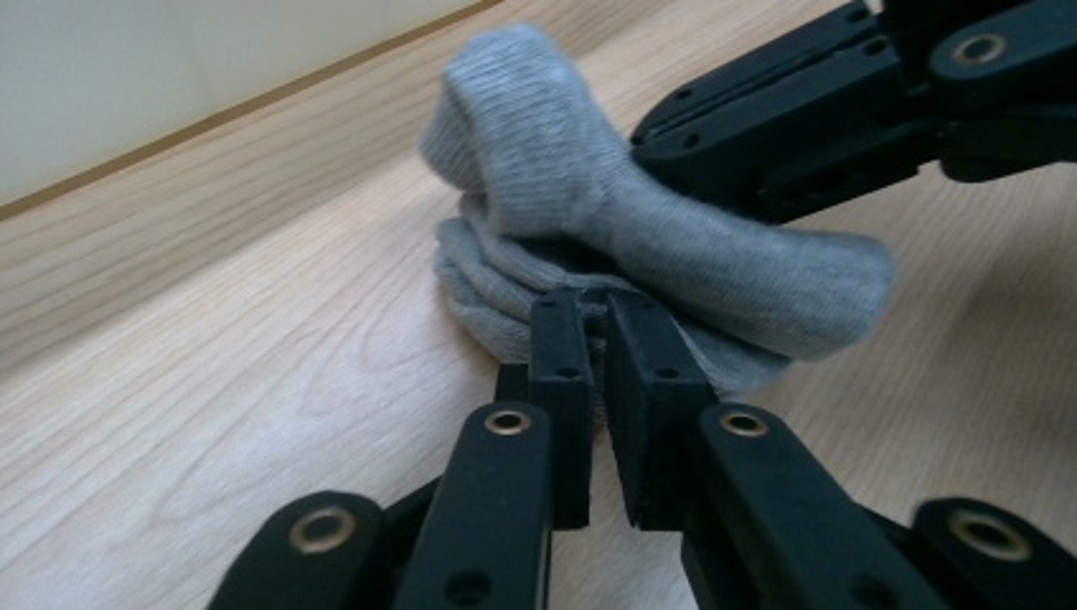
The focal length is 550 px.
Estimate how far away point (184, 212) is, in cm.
13.5
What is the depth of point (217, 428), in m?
0.108
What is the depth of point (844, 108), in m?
0.076
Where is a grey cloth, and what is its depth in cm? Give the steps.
Location: (773, 291)
Opposite edges: (425, 136), (787, 362)
Span in the image = √((787 − 425)² + (362 − 136)²) = 427 px
Actual span ≈ 6.9 cm
Distance from the camera = focal length × actual span ÷ span in the image = 550 × 6.9 ÷ 427 = 8.9 cm
